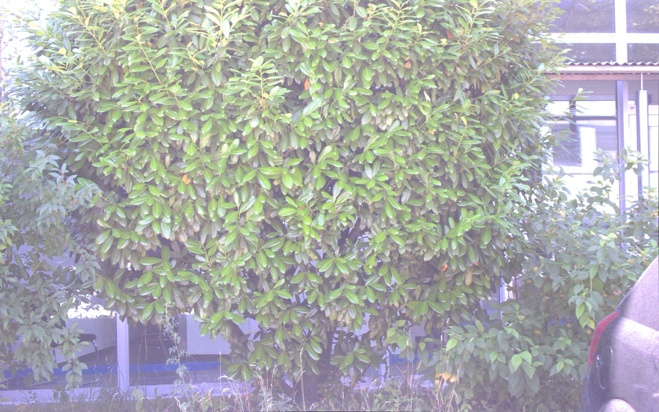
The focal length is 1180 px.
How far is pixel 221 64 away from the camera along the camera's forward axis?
667 centimetres

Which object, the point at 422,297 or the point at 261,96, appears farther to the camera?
the point at 422,297

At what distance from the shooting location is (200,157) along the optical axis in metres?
6.45

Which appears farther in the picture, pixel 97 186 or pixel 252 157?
pixel 97 186

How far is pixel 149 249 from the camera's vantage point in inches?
266

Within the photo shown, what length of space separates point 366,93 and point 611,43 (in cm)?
536

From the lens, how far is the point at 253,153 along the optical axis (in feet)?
21.2

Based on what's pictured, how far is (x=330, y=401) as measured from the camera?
810cm

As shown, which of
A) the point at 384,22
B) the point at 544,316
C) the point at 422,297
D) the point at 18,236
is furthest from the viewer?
the point at 544,316

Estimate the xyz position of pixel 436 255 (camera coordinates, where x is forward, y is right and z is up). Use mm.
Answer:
(6978, 645, -317)

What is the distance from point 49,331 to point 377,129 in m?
2.16

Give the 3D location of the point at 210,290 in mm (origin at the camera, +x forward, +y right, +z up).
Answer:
(6712, -667, -501)

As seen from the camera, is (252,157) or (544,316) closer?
(252,157)

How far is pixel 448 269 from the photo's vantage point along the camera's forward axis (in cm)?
753

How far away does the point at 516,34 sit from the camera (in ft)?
24.2

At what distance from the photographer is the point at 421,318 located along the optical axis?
7326 millimetres

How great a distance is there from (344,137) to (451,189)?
0.77 m

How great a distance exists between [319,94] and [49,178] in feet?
6.29

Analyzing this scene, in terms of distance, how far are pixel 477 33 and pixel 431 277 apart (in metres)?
1.59

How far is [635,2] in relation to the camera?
1131 centimetres

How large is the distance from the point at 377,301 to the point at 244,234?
0.94 meters

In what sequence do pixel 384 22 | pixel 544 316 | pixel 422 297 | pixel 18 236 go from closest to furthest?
pixel 18 236 → pixel 384 22 → pixel 422 297 → pixel 544 316

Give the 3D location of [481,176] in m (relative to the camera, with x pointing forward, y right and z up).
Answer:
(7.09, 0.93, 0.15)
